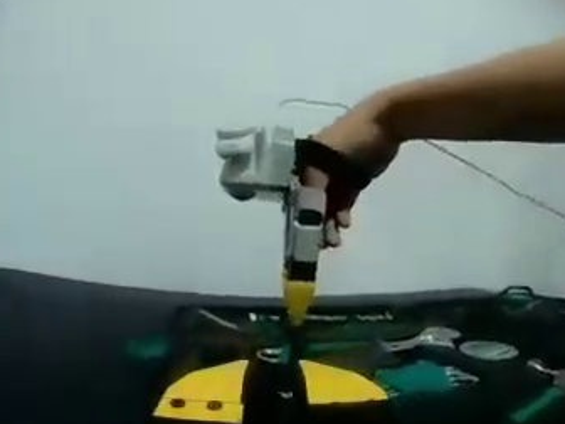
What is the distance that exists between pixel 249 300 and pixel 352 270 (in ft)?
0.79

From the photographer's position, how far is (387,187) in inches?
29.22

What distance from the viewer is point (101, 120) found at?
56.9 centimetres

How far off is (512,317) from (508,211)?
0.64m

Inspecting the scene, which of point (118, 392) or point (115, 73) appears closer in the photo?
point (118, 392)

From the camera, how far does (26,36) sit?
1.673 ft

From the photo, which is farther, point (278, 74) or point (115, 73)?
point (278, 74)

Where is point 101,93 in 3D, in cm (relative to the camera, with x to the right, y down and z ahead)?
(-33.3, -21.6, 56.8)

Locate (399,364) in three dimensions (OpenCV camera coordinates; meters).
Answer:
(0.085, 0.111, 0.233)

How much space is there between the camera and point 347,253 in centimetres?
71.2

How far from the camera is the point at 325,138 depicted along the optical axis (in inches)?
11.18

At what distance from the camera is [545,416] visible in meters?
0.13

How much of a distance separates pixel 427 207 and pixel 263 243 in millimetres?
396

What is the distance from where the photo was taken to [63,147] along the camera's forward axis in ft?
1.79

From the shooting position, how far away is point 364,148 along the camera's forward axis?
0.28m

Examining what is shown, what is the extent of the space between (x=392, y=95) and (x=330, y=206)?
10.9 cm

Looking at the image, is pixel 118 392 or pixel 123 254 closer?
pixel 118 392
